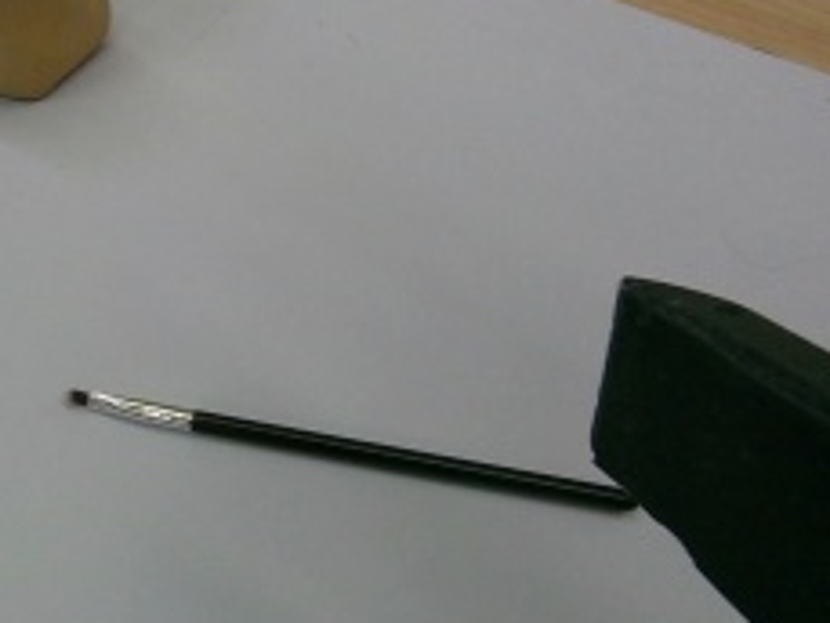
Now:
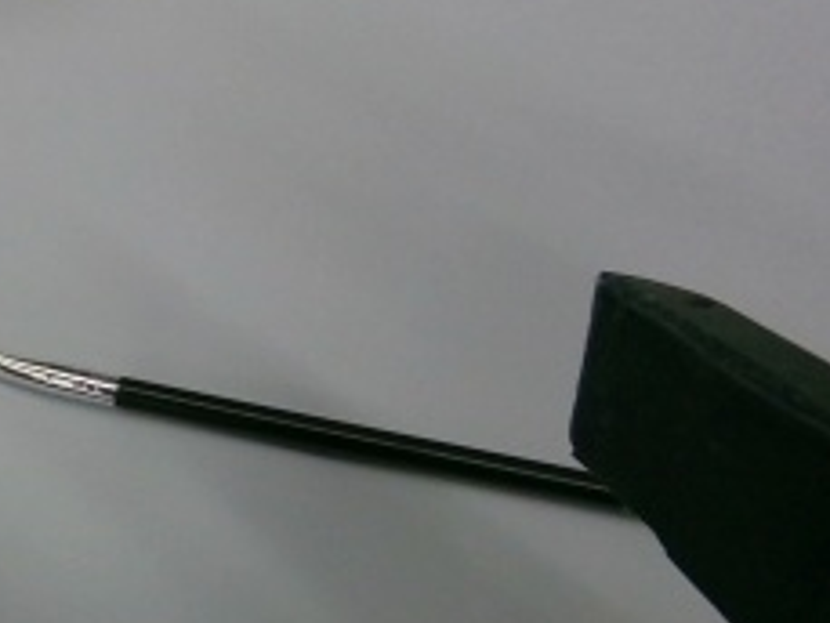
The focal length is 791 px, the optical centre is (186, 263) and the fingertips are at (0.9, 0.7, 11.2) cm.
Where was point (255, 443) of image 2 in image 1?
[306, 460]
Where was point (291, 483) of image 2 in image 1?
[329, 485]
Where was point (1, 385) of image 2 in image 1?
[106, 418]
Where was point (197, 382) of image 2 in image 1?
[255, 413]
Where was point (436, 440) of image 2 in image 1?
[463, 457]
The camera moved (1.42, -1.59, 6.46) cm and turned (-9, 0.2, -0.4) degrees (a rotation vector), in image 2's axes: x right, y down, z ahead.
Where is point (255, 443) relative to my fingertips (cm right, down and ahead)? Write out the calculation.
Same point in image 1: (306, 460)
Lens distortion: small
Without the rotation = (306, 460) rotated by (9, -0.2, 0.4) degrees = (299, 333)
Parallax in y = 333 - 443 = -110 px
Pixels from centre = 333 - 263 = 70 px
Depth = (focal length * move down - pixels from centre * move ahead) / parallax = (791 * (-1.59) - 70 * 6.46) / (-110) = (-1257.69 - 452.2) / (-110) = -1709.89 / (-110) = 15.5 cm
Right of the camera = (x - centre x) * depth / focal length = (255 - 186) * 15.5 / 791 = 1.4 cm
Down from the camera = (y - centre y) * depth / focal length = (443 - 263) * 15.5 / 791 = 3.5 cm
From the fingertips = (right, down, depth) - fingertips = (1.4, 3.5, 15.5) - (0.9, 0.7, 11.2) = (0.5, 2.8, 4.3) cm
If I closed now, would that point be between the fingertips? no
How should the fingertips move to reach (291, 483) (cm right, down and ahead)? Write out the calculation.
Same point in image 1: (329, 485)
Lens distortion: small
Without the rotation = (329, 485) rotated by (9, -0.2, 0.4) degrees = (321, 356)
Parallax in y = 356 - 483 = -127 px
Pixels from centre = 356 - 263 = 93 px
Depth = (focal length * move down - pixels from centre * move ahead) / parallax = (791 * (-1.59) - 93 * 6.46) / (-127) = (-1257.69 - 600.78) / (-127) = -1858.47 / (-127) = 14.6 cm
Right of the camera = (x - centre x) * depth / focal length = (291 - 186) * 14.6 / 791 = 1.9 cm
Down from the camera = (y - centre y) * depth / focal length = (483 - 263) * 14.6 / 791 = 4.1 cm
From the fingertips = (right, down, depth) - fingertips = (1.9, 4.1, 14.6) - (0.9, 0.7, 11.2) = (1.0, 3.4, 3.4) cm
If I closed now, would that point be between the fingertips? no
